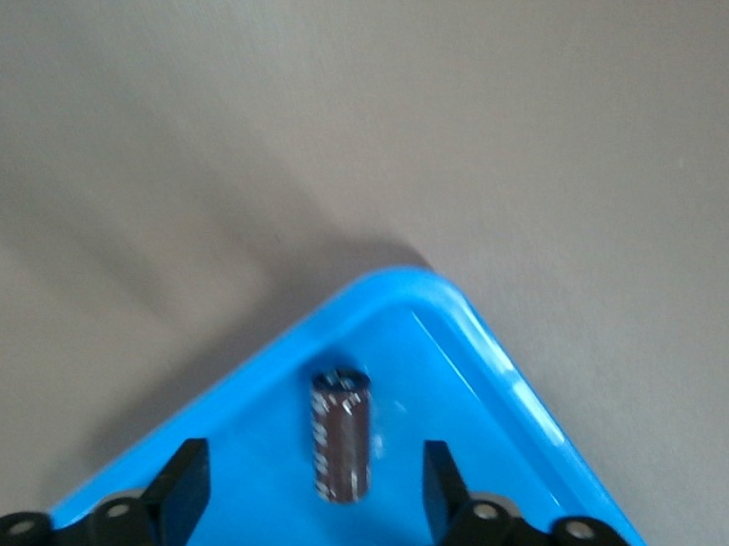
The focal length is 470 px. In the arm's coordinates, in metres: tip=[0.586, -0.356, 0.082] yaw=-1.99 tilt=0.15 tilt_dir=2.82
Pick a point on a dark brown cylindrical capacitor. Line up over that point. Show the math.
Dark brown cylindrical capacitor: at (342, 388)
Spot straight below the gripper: (320, 399)
Gap right in the picture ≈ 0.010 m
Gap up in the picture ≈ 0.004 m
Picture right, in the arm's axes = (cos(yaw), sin(yaw)) = (cos(-1.99), sin(-1.99)) = (-0.407, -0.913)
Picture up, in the arm's axes = (-sin(yaw), cos(yaw)) = (0.913, -0.407)
Move = gap right × picture right + gap up × picture up = 0.010 × (-0.407, -0.913) + 0.004 × (0.913, -0.407) = (0.000, -0.011) m
New position = tip + move = (0.586, -0.356) + (0.000, -0.011) = (0.586, -0.367) m
Length of the move = √(0.000² + (-0.011)²) = 0.011 m
Already lined up (within 0.02 m)? 0.011 < 0.02, so yes
